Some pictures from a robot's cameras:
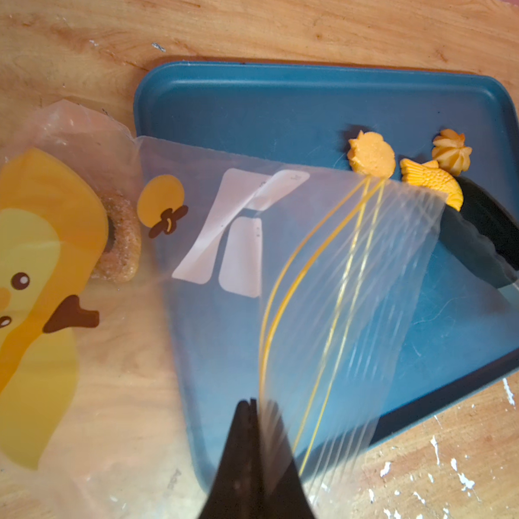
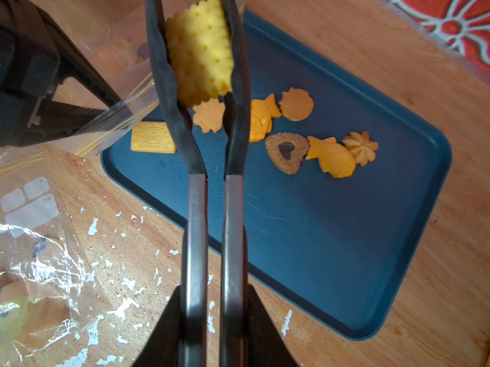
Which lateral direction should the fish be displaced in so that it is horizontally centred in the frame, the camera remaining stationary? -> left
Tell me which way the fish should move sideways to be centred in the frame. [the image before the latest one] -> left
